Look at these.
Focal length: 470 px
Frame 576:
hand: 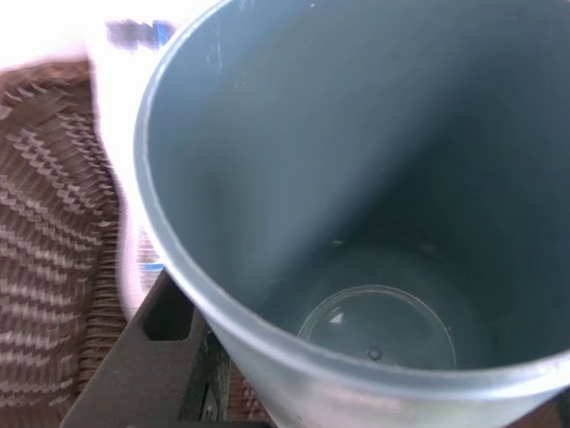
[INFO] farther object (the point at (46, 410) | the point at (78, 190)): The point at (78, 190)
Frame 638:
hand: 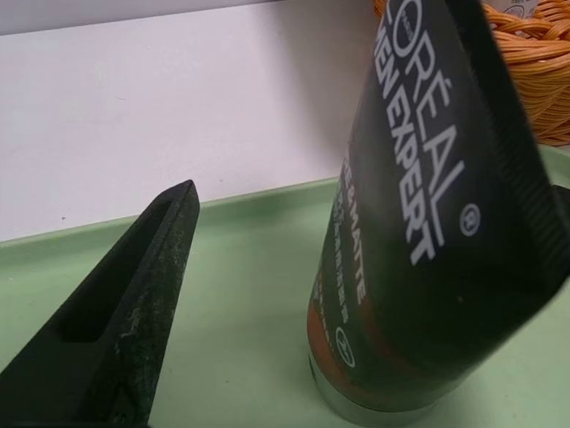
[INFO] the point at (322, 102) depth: 0.248 metres
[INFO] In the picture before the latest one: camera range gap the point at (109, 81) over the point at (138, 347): 0.120 metres
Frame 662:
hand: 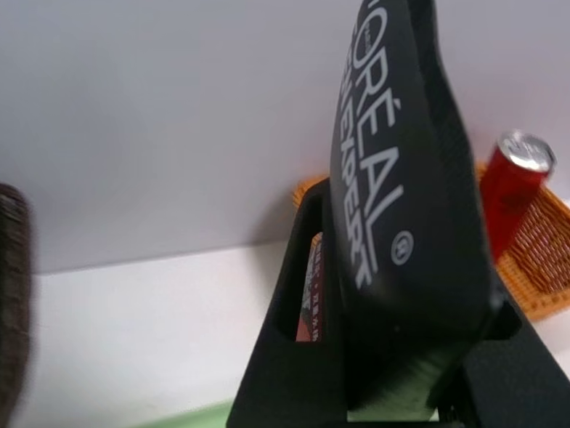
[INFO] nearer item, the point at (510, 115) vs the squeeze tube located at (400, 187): The squeeze tube located at (400, 187)
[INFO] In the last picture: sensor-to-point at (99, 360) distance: 0.390 metres
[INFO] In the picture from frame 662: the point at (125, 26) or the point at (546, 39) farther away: The point at (546, 39)
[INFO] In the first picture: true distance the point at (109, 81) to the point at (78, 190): 0.093 metres
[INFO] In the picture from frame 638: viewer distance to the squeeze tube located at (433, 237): 0.059 metres
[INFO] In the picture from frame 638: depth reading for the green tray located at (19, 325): 0.180 metres
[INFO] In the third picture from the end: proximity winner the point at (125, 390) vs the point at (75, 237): The point at (125, 390)
